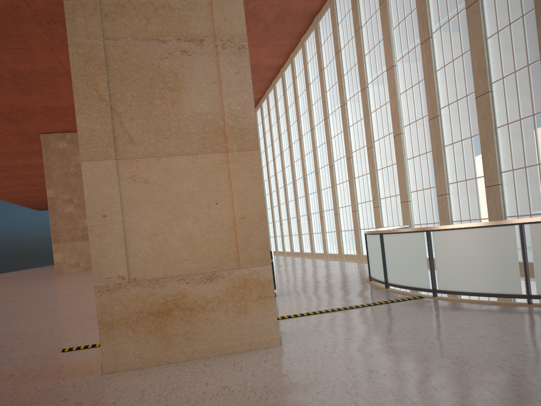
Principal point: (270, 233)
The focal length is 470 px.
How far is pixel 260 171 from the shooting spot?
838cm

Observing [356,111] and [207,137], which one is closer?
[207,137]

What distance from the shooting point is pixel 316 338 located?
28.4 ft

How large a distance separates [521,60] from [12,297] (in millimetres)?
27168

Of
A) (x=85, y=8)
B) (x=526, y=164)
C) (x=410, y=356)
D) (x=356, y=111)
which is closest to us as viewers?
(x=410, y=356)

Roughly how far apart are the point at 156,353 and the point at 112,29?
5.53m

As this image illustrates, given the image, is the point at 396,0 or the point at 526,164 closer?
the point at 526,164

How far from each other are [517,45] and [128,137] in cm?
1453

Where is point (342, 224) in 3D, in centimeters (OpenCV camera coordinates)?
(513, -63, 3351)

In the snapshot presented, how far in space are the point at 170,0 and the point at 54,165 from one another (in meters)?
55.8

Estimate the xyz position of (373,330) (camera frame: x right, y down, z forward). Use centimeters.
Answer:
(193, 181, 880)

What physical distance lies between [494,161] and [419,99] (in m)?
6.13

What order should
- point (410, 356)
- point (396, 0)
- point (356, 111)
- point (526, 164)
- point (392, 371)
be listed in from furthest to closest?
point (356, 111)
point (396, 0)
point (526, 164)
point (410, 356)
point (392, 371)

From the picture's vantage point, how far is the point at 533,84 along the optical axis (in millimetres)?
15667

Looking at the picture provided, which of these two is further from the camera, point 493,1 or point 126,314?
point 493,1

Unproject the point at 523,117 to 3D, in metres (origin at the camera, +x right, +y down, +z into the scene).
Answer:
(8.79, -4.02, 16.21)

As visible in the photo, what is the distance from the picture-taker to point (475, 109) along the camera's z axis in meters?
18.6

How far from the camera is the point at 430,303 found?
1093cm

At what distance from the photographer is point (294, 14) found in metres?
33.2

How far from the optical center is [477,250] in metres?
10.4

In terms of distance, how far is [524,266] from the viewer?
951cm

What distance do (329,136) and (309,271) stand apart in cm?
1443

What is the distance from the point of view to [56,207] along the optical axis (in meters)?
57.8
